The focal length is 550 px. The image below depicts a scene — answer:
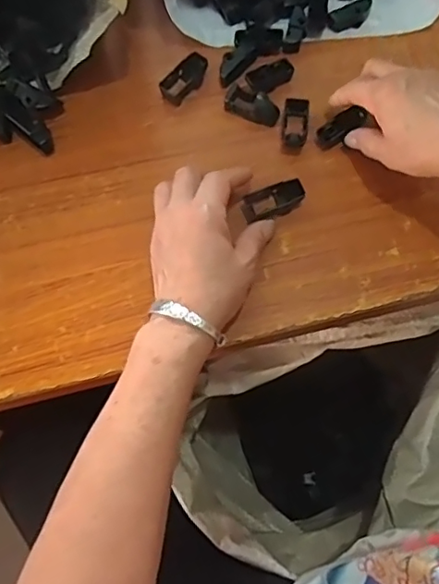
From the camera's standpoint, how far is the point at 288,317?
1.430 ft

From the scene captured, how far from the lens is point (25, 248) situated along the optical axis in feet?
1.540

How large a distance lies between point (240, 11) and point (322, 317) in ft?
1.020

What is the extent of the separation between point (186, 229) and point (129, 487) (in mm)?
174

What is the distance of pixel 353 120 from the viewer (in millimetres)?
461

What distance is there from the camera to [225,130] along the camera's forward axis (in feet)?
1.636

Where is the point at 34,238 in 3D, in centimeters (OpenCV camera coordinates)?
(-15.4, -4.5, 47.1)

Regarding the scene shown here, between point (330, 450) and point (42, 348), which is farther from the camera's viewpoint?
point (330, 450)

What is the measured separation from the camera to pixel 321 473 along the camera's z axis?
879mm

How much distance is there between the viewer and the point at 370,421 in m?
0.945

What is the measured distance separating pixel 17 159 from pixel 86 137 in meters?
0.064

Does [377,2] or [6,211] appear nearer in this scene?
[6,211]

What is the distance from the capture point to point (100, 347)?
0.441m

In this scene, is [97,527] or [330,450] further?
[330,450]

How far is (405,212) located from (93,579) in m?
0.351

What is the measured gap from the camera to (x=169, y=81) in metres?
0.509

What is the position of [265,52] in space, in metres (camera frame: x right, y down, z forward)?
(0.045, -0.234, 0.518)

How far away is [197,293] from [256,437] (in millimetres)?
536

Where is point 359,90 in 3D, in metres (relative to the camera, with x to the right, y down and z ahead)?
(0.112, -0.163, 0.425)

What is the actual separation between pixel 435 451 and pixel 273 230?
0.298 metres

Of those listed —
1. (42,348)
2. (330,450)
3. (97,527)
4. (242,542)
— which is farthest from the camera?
(330,450)

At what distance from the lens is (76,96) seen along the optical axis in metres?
0.515

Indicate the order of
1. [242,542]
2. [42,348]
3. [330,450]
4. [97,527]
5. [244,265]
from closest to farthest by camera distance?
[97,527] → [244,265] → [42,348] → [242,542] → [330,450]
